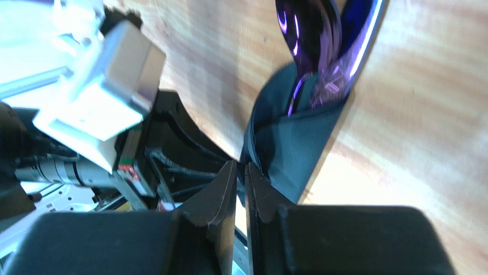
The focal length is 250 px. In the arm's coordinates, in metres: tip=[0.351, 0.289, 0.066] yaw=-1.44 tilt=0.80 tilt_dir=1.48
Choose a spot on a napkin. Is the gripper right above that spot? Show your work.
Napkin: at (292, 143)
Going straight down, the gripper lands at: (283, 131)
Offset right in the image ≈ 0.008 m
Offset up in the image ≈ -0.006 m
Image right, in the arm's axes = (cos(yaw), sin(yaw)) = (cos(-1.44), sin(-1.44)) = (0.130, -0.991)
Image up, in the arm's axes = (-sin(yaw), cos(yaw)) = (0.991, 0.130)
Move = offset right × image right + offset up × image up = 0.008 × (0.130, -0.991) + (-0.006) × (0.991, 0.130) = (-0.005, -0.009) m
New position = tip + move = (0.351, 0.289) + (-0.005, -0.009) = (0.346, 0.280) m
Distance to move = √((-0.005)² + (-0.009)²) = 0.010 m
Lined up (within 0.02 m)? 0.010 < 0.02, so yes
